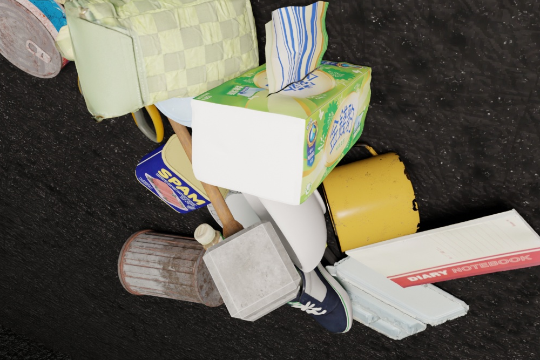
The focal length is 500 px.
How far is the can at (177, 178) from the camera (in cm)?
73.3
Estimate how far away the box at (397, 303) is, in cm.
79.7
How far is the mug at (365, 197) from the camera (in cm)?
57.3
